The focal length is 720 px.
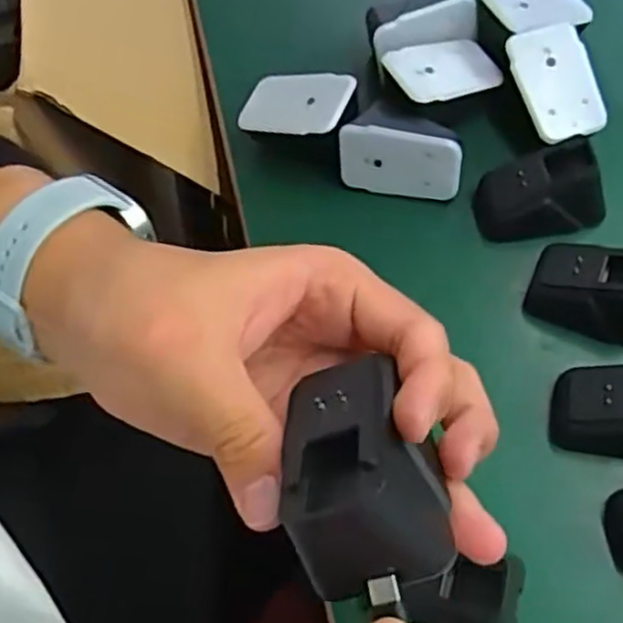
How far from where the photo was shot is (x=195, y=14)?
0.54m

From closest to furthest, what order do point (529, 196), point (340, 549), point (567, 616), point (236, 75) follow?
point (340, 549)
point (567, 616)
point (529, 196)
point (236, 75)

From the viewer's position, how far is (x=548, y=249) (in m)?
0.38

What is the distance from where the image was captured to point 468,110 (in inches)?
16.88

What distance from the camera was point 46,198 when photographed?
0.28 metres

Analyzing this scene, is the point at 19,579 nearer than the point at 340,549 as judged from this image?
No

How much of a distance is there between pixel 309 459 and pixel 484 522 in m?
0.05

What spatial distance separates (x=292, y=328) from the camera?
0.24 m

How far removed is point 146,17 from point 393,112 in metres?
0.20

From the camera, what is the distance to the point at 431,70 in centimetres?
42.6

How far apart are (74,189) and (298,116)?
176mm

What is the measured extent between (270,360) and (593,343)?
20.5cm

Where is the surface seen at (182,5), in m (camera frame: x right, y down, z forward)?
(-0.087, -0.214, 0.532)

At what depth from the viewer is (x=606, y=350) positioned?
374 mm

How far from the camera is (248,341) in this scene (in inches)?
9.02

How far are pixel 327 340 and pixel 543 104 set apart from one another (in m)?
0.24

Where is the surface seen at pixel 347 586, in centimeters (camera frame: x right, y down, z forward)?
(1.1, 7.7, 20.0)

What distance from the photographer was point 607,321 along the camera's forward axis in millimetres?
365

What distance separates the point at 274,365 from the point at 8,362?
280mm

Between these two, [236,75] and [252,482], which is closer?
[252,482]

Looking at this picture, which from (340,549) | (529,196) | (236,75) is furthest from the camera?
(236,75)

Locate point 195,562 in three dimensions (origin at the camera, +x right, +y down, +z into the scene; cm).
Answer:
(-8.3, 18.6, 53.8)
